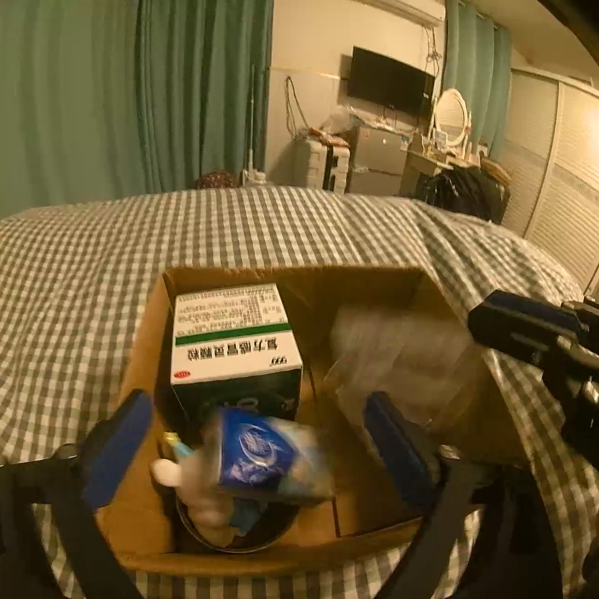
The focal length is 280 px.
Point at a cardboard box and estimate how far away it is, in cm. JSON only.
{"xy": [234, 348], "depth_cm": 16.1}
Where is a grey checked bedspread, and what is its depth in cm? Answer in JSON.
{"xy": [16, 344], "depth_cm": 24.3}
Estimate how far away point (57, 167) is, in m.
0.743
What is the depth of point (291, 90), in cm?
147.2
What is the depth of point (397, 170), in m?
1.530
